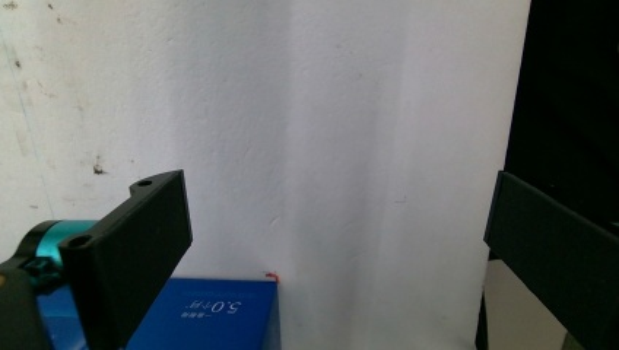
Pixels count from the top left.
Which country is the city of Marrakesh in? Morocco
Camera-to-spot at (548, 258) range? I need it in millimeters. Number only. 73
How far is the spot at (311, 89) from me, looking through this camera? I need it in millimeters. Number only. 187
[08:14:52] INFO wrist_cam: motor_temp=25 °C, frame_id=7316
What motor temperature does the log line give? The log line gives a motor temperature of 25 °C.
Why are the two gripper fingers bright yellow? They aren't yellow; they're black.
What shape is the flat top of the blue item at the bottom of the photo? Roughly rectangular
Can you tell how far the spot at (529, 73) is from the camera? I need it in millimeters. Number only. 272
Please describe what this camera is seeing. Two dark gripper fingers reach in from the left and right over a mostly bare, pale surface with a few dark marks. Near the bottom left is a blue item with light printing on it, and the right edge of the view is very dark.
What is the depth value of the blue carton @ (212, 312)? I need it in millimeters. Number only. 194
